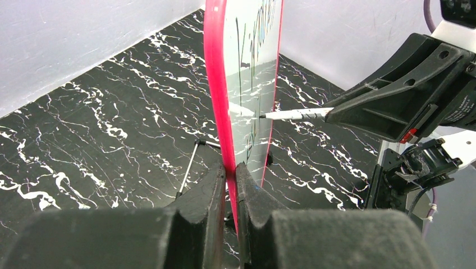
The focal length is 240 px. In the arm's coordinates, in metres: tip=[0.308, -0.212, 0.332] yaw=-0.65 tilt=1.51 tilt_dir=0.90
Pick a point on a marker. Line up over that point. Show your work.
Marker: at (308, 113)
Spot straight below the gripper: (229, 165)
Error right in the image ≈ 0.091 m
Error up in the image ≈ 0.093 m
Image right, in the arm's axes = (cos(yaw), sin(yaw)) = (cos(-0.65), sin(-0.65)) = (0.796, -0.605)
Image up, in the arm's axes = (-sin(yaw), cos(yaw)) = (0.605, 0.796)
Move = error right * image right + error up * image up = 0.091 * (0.796, -0.605) + 0.093 * (0.605, 0.796) = (0.129, 0.019) m
New position = tip + move = (0.308, -0.212) + (0.129, 0.019) = (0.437, -0.193) m
Distance to move = sqrt(0.129^2 + 0.019^2) = 0.130 m
Already lined up (within 0.02 m)? 0.130 >= 0.02, so no
